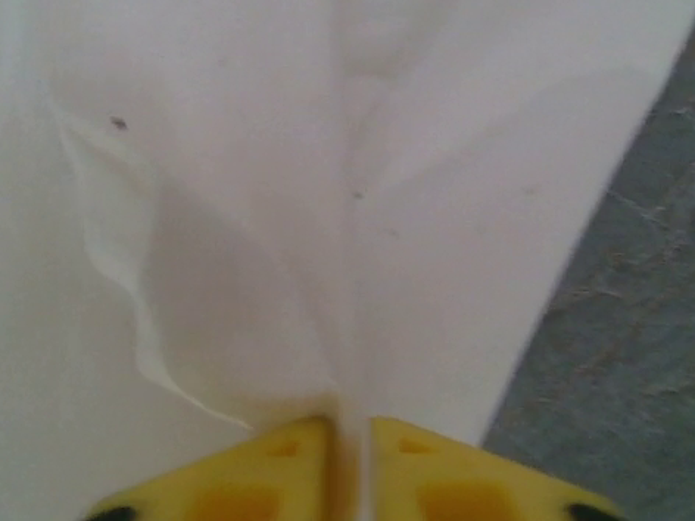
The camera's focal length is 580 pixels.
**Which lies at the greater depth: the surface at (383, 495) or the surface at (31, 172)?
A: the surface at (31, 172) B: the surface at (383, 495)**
A

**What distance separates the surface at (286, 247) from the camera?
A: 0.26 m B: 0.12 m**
B

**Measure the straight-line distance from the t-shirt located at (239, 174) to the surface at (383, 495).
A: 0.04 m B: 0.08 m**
B

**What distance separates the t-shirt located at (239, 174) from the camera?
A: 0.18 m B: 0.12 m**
B

